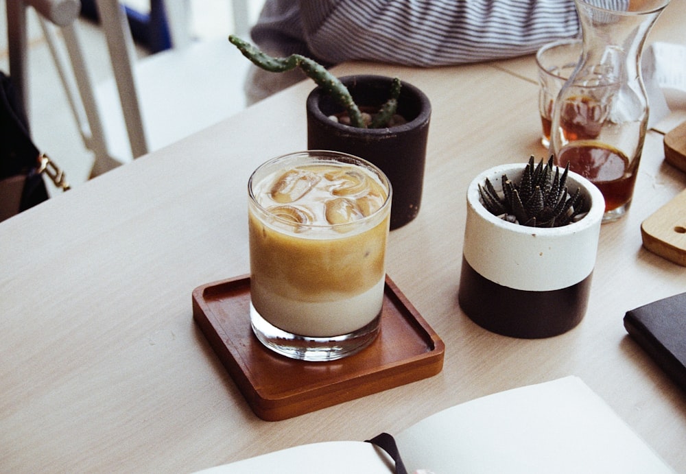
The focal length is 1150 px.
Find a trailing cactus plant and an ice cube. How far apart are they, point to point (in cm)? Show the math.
Trailing cactus plant: pixel (322, 81), depth ≈ 78.9 cm
Ice cube: pixel (293, 185), depth ≈ 70.6 cm
Offset in the image plane ≈ 7.6 cm
Depth offset = 78.9 − 70.6 = 8.3 cm
Total distance = √(offset in the image plane² + depth offset²) = √(7.6² + 8.3²) = 11.3 cm
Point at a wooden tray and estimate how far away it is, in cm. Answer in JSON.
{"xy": [314, 378], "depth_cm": 69.9}
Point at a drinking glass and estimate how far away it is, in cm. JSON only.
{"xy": [318, 253], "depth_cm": 66.5}
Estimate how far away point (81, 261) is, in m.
0.80
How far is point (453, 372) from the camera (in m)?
0.72
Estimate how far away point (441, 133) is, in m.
0.96
